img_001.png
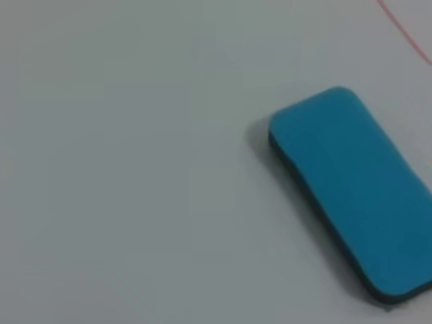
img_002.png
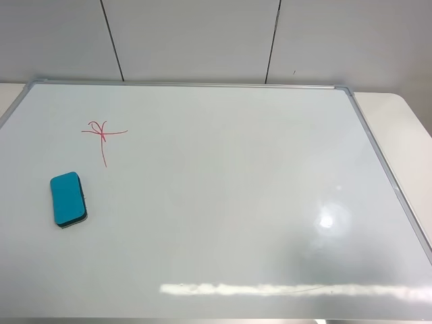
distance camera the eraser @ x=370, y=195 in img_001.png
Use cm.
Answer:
37.2
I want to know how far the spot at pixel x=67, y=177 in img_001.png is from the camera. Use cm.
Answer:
39.8
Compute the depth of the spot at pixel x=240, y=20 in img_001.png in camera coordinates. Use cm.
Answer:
43.2
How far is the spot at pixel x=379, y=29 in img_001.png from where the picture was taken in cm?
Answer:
42.7
